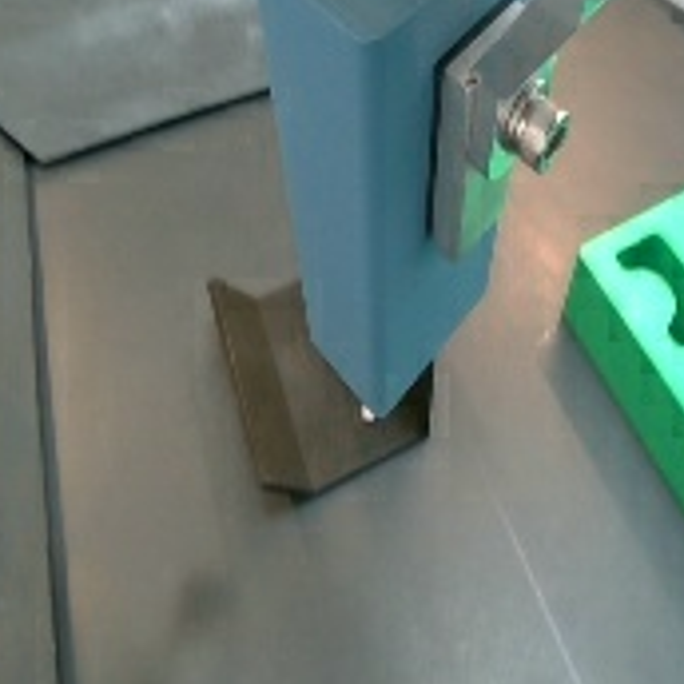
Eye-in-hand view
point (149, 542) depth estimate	375 mm
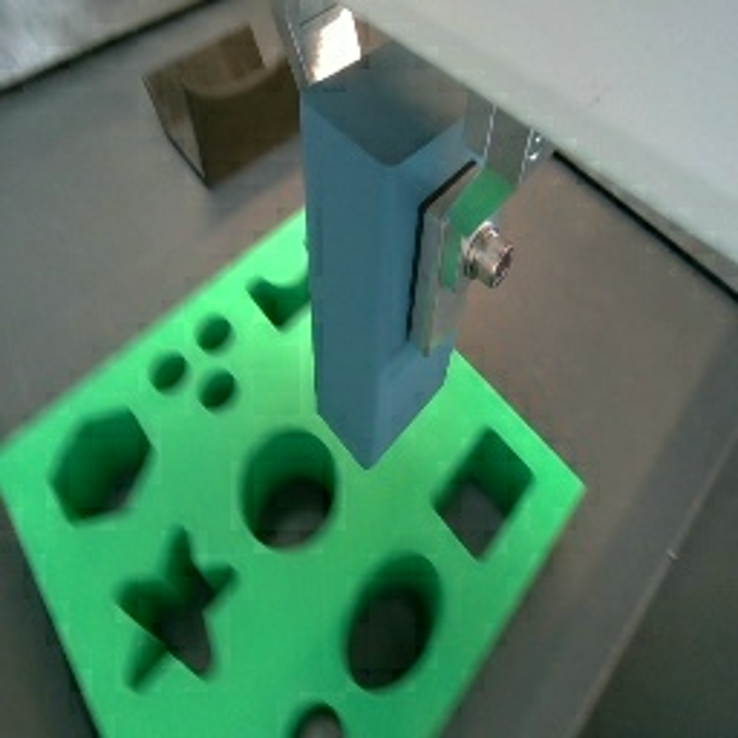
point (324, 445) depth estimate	253 mm
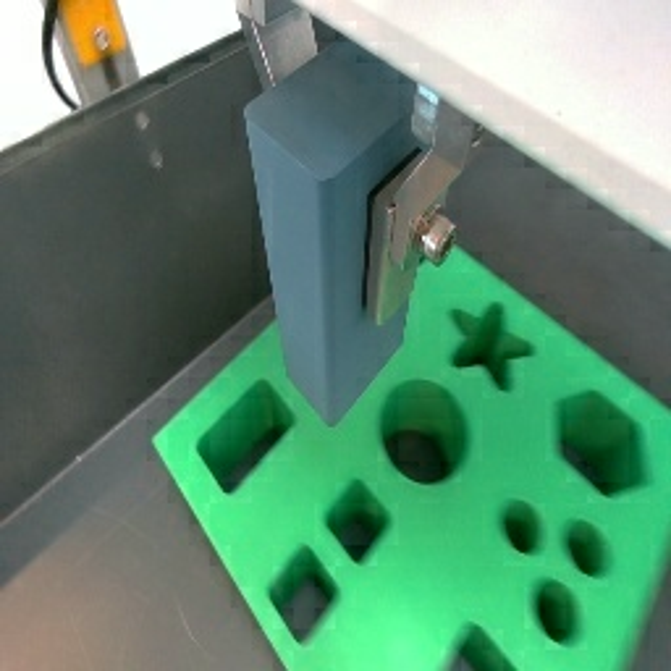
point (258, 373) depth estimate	261 mm
